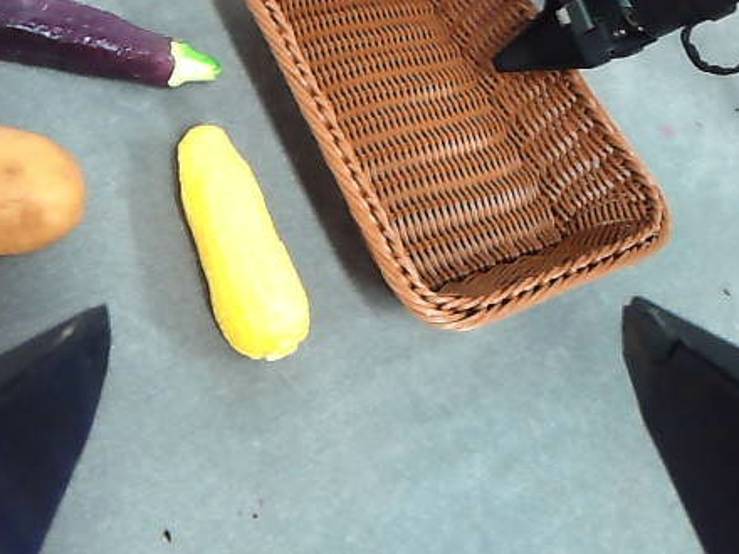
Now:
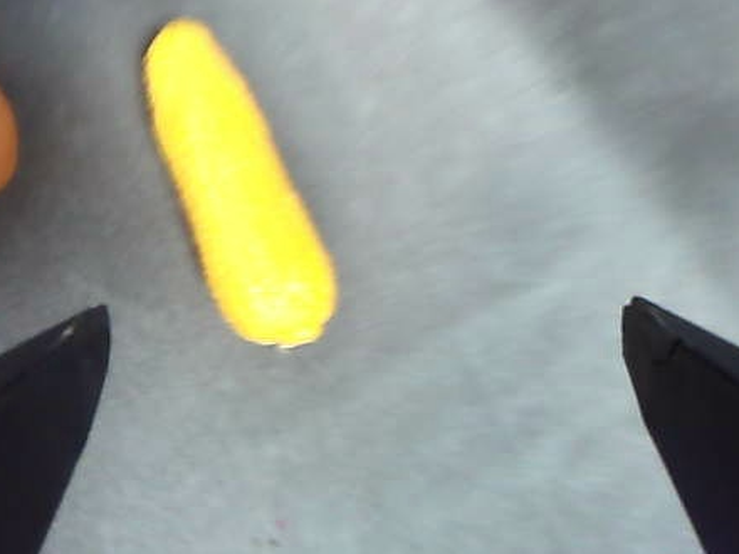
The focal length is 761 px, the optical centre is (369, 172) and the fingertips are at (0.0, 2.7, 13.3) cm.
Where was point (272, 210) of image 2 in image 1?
[265, 253]
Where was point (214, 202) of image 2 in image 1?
[221, 250]
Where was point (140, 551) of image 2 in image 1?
[151, 512]
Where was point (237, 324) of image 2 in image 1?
[234, 342]
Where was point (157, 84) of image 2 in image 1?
[184, 167]
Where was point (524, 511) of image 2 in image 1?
[458, 511]
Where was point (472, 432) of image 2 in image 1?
[417, 444]
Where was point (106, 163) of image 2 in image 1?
[144, 225]
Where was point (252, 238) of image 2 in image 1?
[249, 272]
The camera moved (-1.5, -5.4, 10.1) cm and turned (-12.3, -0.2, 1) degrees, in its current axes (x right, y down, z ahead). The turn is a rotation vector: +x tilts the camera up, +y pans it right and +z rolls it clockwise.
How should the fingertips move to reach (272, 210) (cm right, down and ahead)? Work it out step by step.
In image 1: (265, 253)
Lens distortion: small
Without the rotation = (265, 253) rotated by (12.3, 0.2, -1) degrees = (268, 91)
Shift in y = 91 − 210 = -119 px
Pixels from centre = 91 − 172 = -81 px
Depth = (focal length × move down − pixels from centre × move ahead) ÷ shift = (761 × (-5.4) − (-81) × 10.1) ÷ (-119) = (-4109.4 − (-818.1)) ÷ (-119) = -3291.3 ÷ (-119) = 27.7 cm
Right of the camera = (x − centre x) × depth ÷ focal length = (272 − 369) × 27.7 ÷ 761 = -3.5 cm
Down from the camera = (y − centre y) × depth ÷ focal length = (210 − 172) × 27.7 ÷ 761 = 1.4 cm
Offset = (right, down, depth) − fingertips = (-3.5, 1.4, 27.7) − (0.0, 2.7, 13.3) = (-3.5, -1.3, 14.4) cm
Between the fingers? no
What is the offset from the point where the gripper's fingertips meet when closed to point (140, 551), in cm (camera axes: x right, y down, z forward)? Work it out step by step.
In image 1: (151, 512)
Lens distortion: small
Without the rotation = (151, 512) rotated by (12.3, 0.2, -1) degrees = (173, 334)
Shift in y = 334 − 551 = -217 px
Pixels from centre = 334 − 172 = 162 px
Depth = (focal length × move down − pixels from centre × move ahead) ÷ shift = (761 × (-5.4) − 162 × 10.1) ÷ (-217) = (-4109.4 − 1636.2) ÷ (-217) = -5745.6 ÷ (-217) = 26.5 cm
Right of the camera = (x − centre x) × depth ÷ focal length = (140 − 369) × 26.5 ÷ 761 = -8.0 cm
Down from the camera = (y − centre y) × depth ÷ focal length = (551 − 172) × 26.5 ÷ 761 = 13.2 cm
Offset = (right, down, depth) − fingertips = (-8.0, 13.2, 26.5) − (0.0, 2.7, 13.3) = (-8.0, 10.5, 13.2) cm
Between the fingers? no
